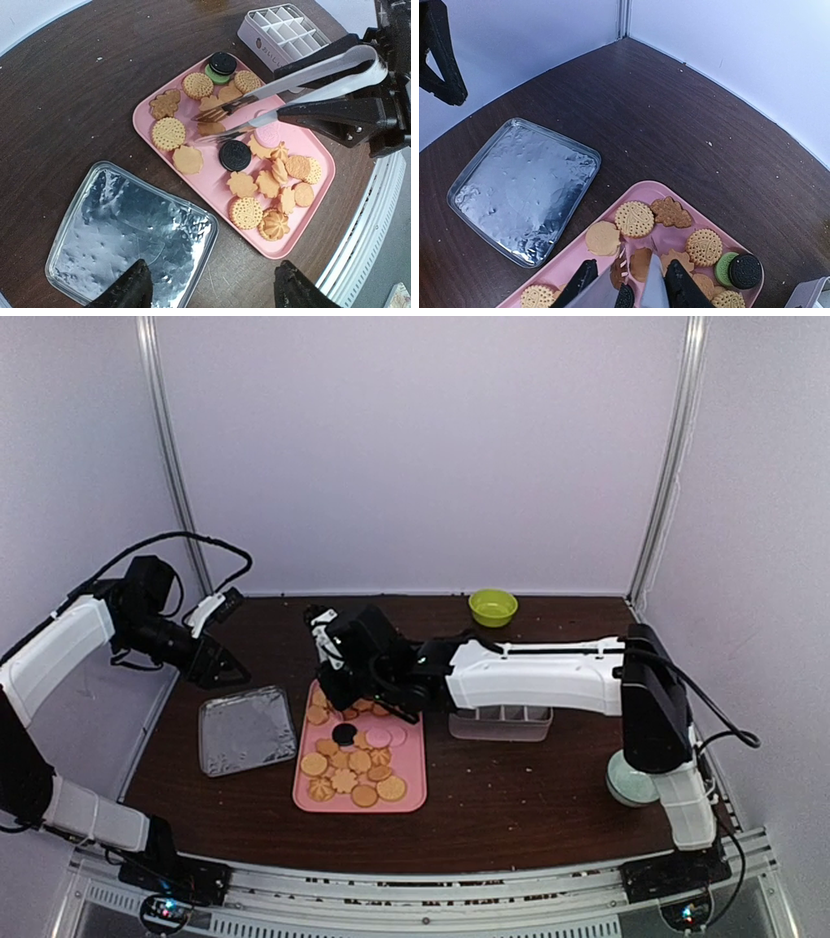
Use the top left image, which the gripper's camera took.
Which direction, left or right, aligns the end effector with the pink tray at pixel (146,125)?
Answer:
left
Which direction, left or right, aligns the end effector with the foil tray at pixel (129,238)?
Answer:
left
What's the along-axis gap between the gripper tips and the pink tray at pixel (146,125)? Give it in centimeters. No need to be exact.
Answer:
22 centimeters
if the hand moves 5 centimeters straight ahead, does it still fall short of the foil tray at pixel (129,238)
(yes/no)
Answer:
yes
